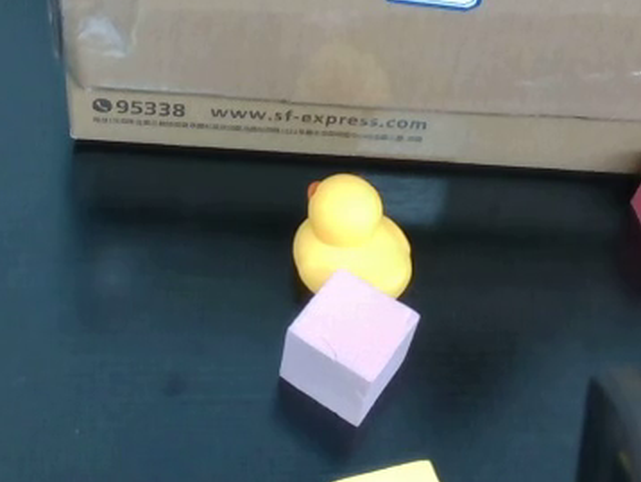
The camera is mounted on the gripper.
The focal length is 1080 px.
The width across the lilac cube at pixel <344, 350> works out to 4.1 centimetres.
From where the picture was taken, the yellow rubber duck is about 43.7 centimetres away.
The Euclidean distance from the lilac cube at pixel <344, 350> to the yellow rubber duck at pixel <348, 233> measures 5.7 centimetres.
